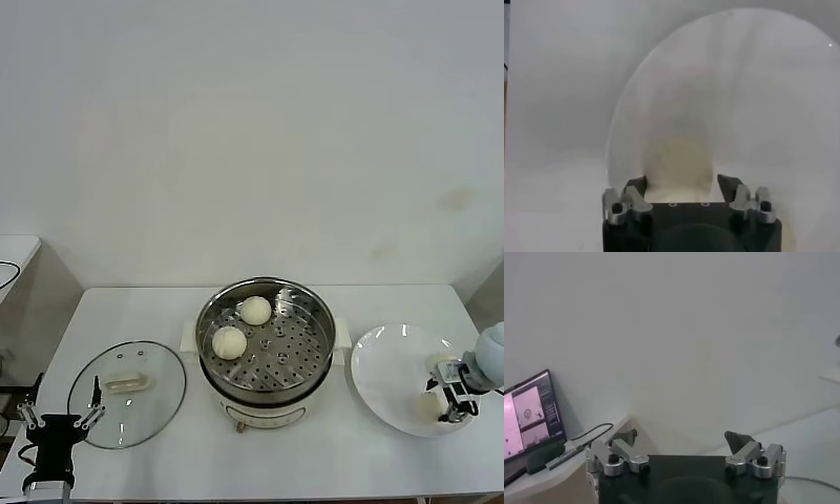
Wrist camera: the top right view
| distance between the white plate at (760, 89) and point (585, 197) | 22.4 centimetres |
| sensor-to-white plate at (760, 89) distance | 25.2 centimetres |
| camera depth of point (598, 55) | 23.3 centimetres |
| camera-to-point (789, 102) distance | 25.9 centimetres |
| point (635, 223)/point (585, 197) farther from lens | Point (585, 197) |
